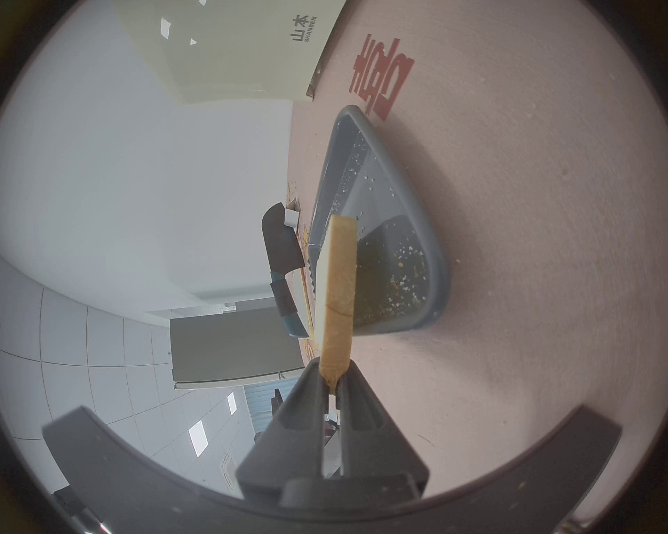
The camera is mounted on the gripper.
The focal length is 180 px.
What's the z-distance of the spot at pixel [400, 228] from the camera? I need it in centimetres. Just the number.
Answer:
6.9
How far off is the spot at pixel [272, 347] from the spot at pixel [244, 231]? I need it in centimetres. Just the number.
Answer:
82.4
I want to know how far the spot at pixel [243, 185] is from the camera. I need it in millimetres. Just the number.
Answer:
497
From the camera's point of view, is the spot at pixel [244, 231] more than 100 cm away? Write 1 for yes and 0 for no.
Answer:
0
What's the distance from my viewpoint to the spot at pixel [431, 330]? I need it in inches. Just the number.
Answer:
2.4
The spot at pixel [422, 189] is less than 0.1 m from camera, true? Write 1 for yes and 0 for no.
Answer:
1
